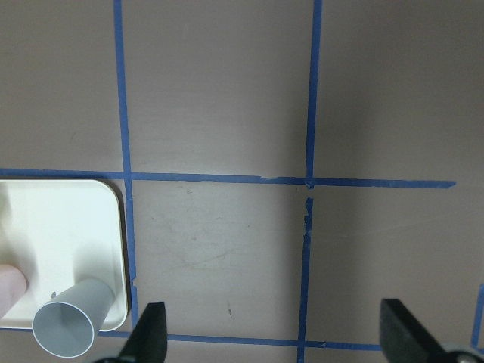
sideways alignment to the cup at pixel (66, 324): 252 millimeters left.
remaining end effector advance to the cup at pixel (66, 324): 288 millimeters.
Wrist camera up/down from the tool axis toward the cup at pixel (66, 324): Down.
